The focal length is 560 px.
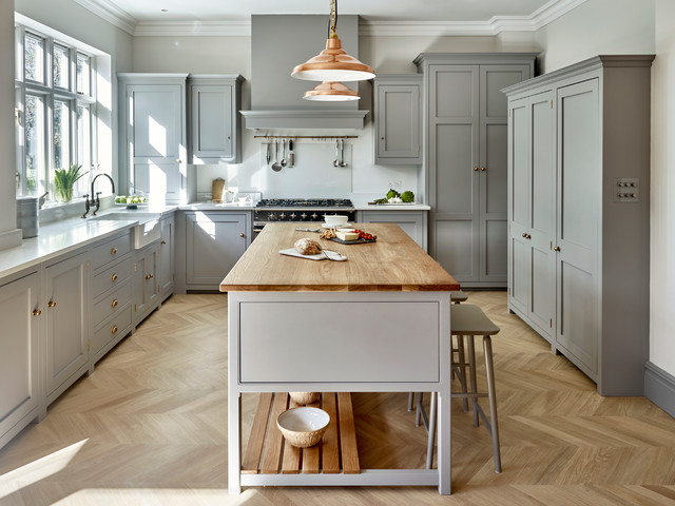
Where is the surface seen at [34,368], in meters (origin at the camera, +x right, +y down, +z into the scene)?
(-1.56, 0.59, 2.89)

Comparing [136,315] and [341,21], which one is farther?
[341,21]

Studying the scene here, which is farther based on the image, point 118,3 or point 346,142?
point 346,142

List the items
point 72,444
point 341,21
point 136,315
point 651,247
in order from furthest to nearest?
point 341,21 > point 136,315 > point 651,247 > point 72,444

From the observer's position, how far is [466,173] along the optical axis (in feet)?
19.8

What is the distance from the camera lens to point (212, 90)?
5992 millimetres

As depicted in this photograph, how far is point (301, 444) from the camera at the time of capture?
2.48 meters

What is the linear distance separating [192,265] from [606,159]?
4206mm

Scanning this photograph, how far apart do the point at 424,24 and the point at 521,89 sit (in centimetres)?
211

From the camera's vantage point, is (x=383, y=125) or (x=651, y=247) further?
(x=383, y=125)

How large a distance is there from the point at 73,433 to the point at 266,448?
41.8 inches

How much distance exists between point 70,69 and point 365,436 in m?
4.34

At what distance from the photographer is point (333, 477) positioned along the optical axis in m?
2.33

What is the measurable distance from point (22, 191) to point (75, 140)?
1.14m

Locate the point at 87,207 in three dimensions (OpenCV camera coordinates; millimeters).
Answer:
(-2118, -388, 4766)

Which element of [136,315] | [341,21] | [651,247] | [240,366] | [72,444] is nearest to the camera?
[240,366]

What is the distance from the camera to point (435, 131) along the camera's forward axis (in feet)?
19.7

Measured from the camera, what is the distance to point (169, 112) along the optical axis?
19.5ft

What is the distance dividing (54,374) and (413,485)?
2076 mm

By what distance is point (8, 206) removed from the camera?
10.9ft

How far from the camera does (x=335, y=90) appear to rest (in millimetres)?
3389

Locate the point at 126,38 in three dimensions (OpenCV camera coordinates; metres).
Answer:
(-2.29, -2.33, 6.11)

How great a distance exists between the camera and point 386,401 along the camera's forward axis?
3.25 m
